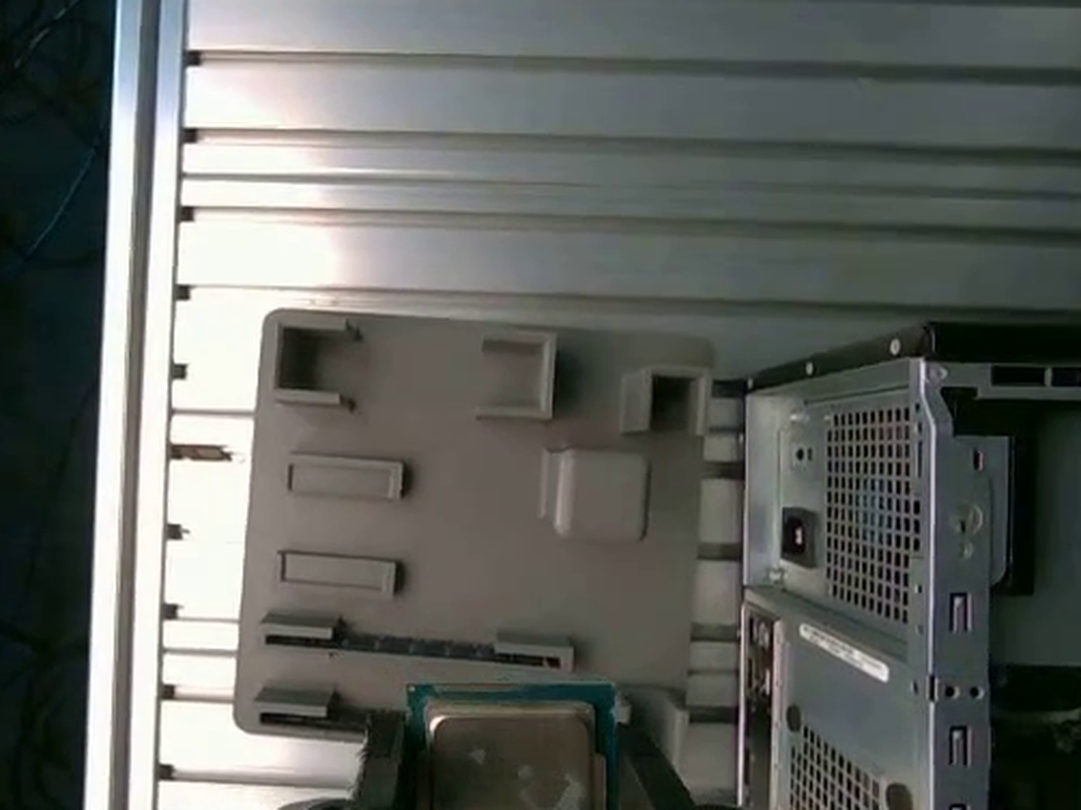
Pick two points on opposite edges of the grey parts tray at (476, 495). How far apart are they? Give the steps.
Physical size: about 21.7 cm
Edges: (249, 518), (698, 547)
Size in the image = sqrt((698 - 249)^2 + (547 - 518)^2) = 450 px
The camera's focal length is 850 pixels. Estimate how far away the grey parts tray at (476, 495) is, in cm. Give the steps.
Distance = focal length * physical size / size in the image = 850 * 21.7 / 450 = 41.0 cm
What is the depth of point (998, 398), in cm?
24.5
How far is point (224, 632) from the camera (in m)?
0.421
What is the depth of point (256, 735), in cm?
41.9
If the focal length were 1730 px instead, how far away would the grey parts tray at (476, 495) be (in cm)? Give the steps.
Distance = focal length * physical size / size in the image = 1730 * 21.7 / 450 = 83.4 cm
